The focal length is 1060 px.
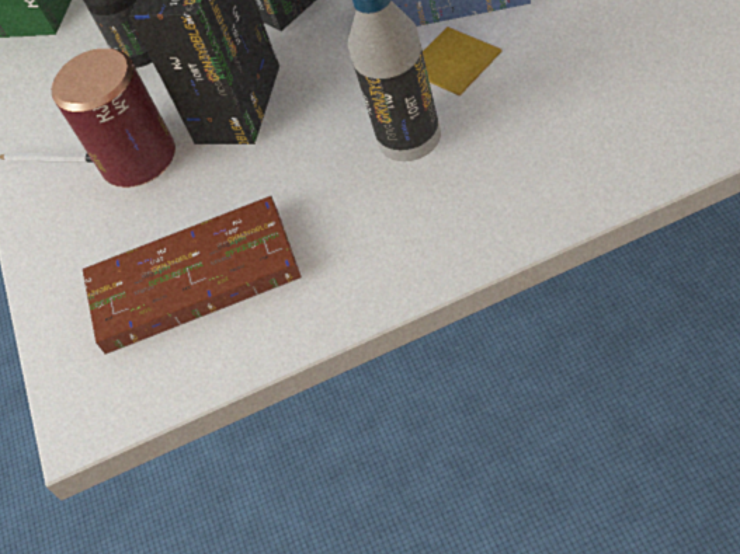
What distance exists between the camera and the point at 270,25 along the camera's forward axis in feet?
3.473

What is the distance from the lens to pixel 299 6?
1053mm

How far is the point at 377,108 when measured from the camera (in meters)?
0.872

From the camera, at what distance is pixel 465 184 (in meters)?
0.891

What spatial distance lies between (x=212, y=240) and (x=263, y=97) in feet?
0.560

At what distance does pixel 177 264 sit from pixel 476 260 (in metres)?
0.247

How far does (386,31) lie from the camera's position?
81.2cm

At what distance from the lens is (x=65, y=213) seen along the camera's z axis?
3.183 ft

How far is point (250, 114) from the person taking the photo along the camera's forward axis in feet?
3.137

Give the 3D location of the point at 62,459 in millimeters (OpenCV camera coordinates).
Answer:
(-236, 140, 820)

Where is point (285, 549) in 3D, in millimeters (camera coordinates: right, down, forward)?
(-131, 422, 1655)

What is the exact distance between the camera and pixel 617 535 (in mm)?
1556

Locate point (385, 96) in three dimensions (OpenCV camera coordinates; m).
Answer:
(0.012, -0.147, 0.854)

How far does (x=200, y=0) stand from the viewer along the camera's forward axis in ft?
2.795
